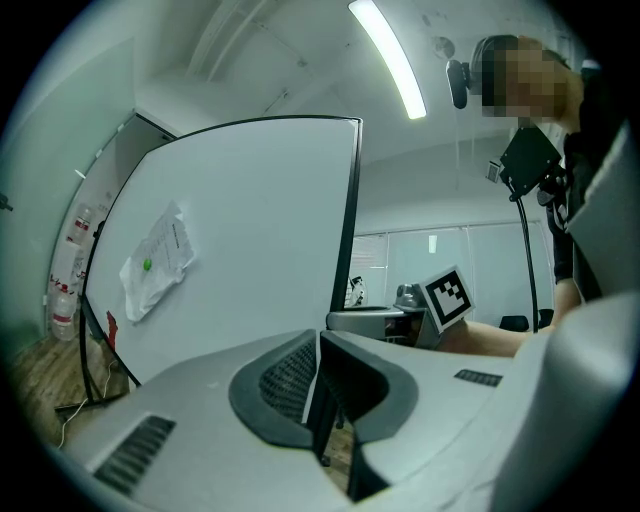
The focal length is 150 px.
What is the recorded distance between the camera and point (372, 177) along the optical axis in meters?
2.59

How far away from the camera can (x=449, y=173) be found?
1.72 metres

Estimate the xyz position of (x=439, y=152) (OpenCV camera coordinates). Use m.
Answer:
(1.978, -1.704, 1.815)

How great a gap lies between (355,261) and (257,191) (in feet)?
7.58

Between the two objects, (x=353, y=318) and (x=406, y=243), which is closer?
(x=353, y=318)

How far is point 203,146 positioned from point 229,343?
582 millimetres

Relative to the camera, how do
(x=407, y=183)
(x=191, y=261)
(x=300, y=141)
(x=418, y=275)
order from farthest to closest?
1. (x=407, y=183)
2. (x=418, y=275)
3. (x=300, y=141)
4. (x=191, y=261)

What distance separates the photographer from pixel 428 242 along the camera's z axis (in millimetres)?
1823

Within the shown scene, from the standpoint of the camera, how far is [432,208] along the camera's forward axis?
185.4 cm

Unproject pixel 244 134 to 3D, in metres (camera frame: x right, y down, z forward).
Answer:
(-0.229, -0.368, 0.358)

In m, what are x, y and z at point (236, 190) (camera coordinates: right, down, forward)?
(-0.180, -0.140, 0.287)

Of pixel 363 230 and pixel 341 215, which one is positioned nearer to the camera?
pixel 341 215

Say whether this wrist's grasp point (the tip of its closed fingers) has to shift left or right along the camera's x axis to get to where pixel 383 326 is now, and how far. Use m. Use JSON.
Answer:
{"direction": "right", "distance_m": 0.078}

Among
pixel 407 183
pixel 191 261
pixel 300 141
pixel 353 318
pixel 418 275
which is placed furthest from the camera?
pixel 407 183

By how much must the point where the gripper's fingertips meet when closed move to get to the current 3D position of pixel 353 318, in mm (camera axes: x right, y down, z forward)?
(37, 32, 81)

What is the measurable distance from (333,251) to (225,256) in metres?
0.19

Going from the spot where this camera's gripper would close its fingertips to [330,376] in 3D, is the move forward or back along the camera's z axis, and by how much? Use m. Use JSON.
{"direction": "back", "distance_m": 0.021}

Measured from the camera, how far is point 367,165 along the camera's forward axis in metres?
2.72

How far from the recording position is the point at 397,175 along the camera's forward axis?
2277mm

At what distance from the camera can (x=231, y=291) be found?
0.23 m

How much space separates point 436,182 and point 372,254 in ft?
5.04

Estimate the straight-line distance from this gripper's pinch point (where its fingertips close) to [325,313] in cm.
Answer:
10.5

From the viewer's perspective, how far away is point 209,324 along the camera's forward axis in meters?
0.21

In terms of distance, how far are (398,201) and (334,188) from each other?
7.919 ft

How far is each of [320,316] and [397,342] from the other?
0.389 feet

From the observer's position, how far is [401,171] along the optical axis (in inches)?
88.16
